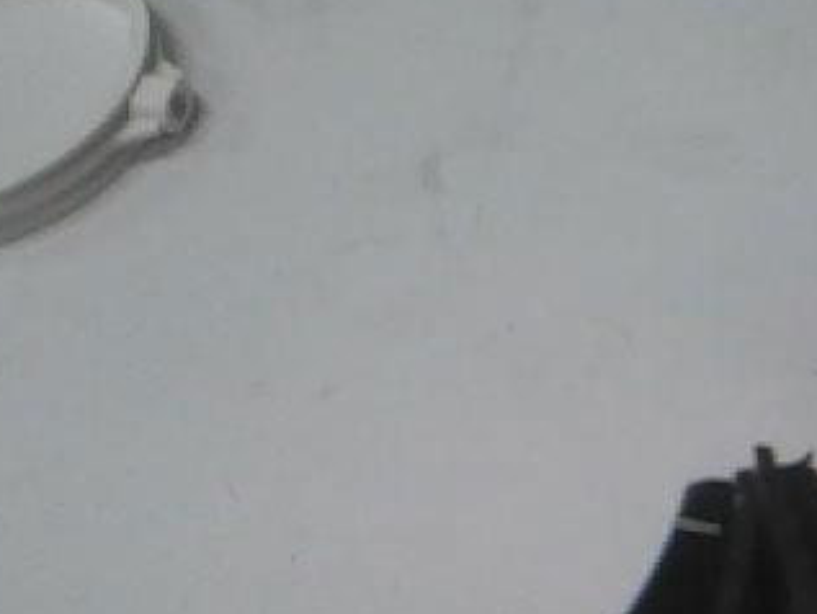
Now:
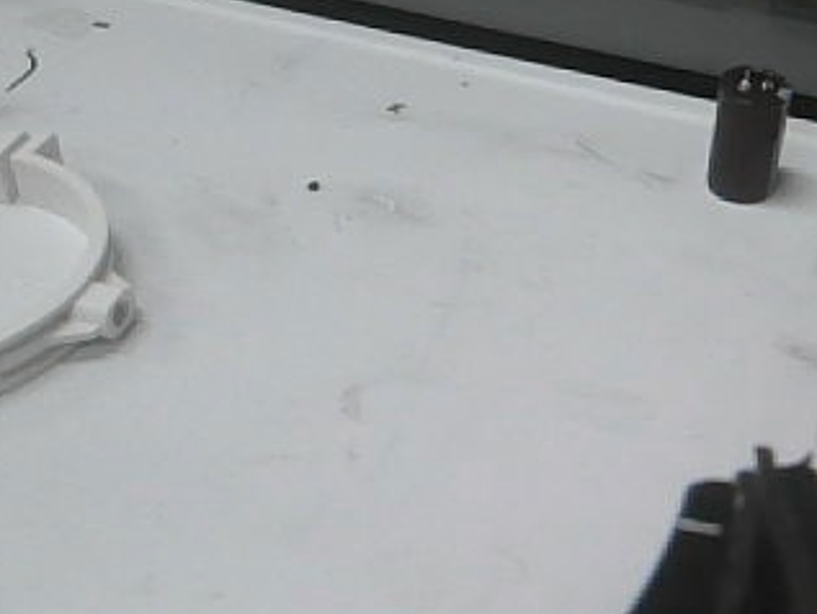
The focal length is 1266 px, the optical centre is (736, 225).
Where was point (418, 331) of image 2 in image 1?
[486, 87]
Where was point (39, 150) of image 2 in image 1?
out of view
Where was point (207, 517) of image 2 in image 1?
[306, 313]
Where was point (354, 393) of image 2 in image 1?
[430, 164]
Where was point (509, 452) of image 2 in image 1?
[596, 213]
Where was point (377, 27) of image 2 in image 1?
out of view
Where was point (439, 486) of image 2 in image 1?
[530, 257]
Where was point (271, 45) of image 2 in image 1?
out of view
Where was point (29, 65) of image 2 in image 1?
out of view
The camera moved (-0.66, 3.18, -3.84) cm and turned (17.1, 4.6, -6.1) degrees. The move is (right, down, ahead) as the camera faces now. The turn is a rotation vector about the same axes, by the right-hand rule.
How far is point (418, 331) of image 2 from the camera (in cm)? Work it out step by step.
Match in image 1: (486, 87)
Lens distortion: small
Corrected for the turn = (486, 87) rotated by (-17.1, -4.6, 6.1) degrees = (371, 436)
Parallax in y = 436 - 331 = 105 px
Pixels from centre = 436 - 225 = 211 px
Depth = (focal length * move down - pixels from centre * move ahead) / parallax = (1266 * 3.18 - 211 * (-3.84)) / 105 = (4025.88 - (-810.24)) / 105 = 4836.12 / 105 = 46.1 cm
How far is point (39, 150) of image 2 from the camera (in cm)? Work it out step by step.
Match in image 1: out of view, so can't triangulate
Depth by eye ~ 48.7 cm
